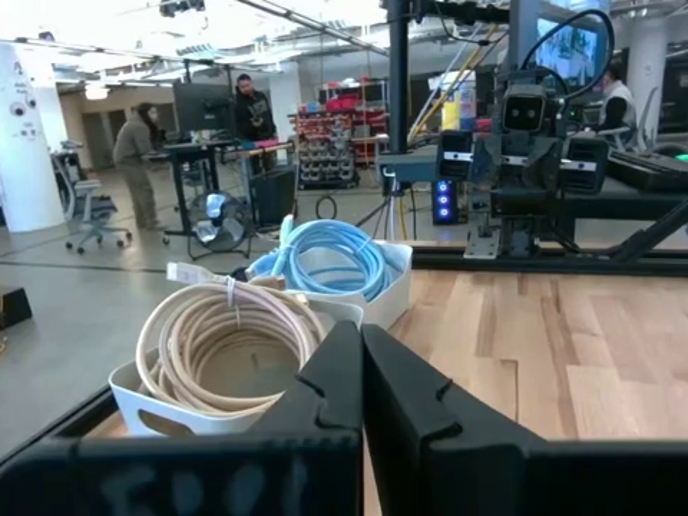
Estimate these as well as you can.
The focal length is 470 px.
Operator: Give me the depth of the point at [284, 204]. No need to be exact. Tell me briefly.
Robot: Looks like 3.79 metres.
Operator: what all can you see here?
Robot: Two white bins of coiled cable on a wooden table, black gripper fingers, robot hardware, a fan, office chairs, monitors and a few people in a workshop.
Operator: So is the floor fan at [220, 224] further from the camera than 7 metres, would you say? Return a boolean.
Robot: false
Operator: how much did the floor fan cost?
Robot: Can't tell that from a photo.
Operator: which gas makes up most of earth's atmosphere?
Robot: Nitrogen.
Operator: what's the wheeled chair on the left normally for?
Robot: Sitting at a desk.
